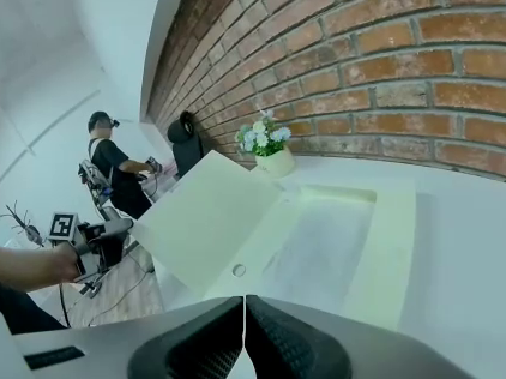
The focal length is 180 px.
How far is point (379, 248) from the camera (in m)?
0.199
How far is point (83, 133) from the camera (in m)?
1.865
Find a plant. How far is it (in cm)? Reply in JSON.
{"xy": [260, 139], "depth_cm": 48.0}
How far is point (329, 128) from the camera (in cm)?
46.0
